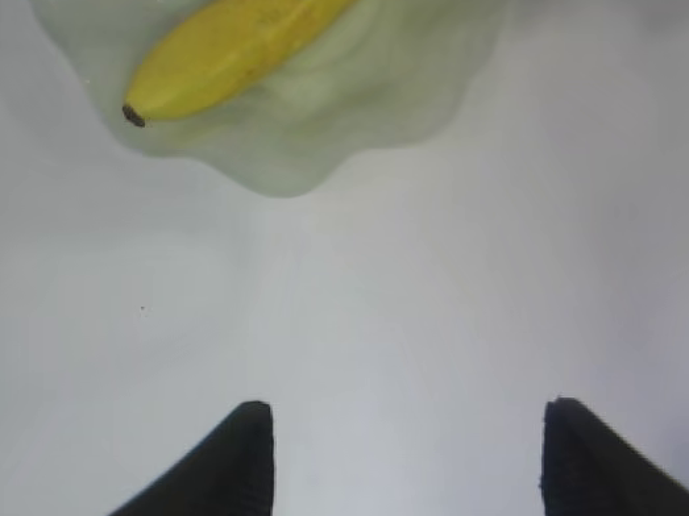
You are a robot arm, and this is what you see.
**Question:** Is the banana @ <244, 33> left or right of the gripper, and by how much?
**Answer:** left by 0.070 m

**Question:** Question for the scene: gripper goes 0.09 m ahead in its facing direction — is the banana @ <244, 33> still beyond it? Answer yes or no.
**Answer:** yes

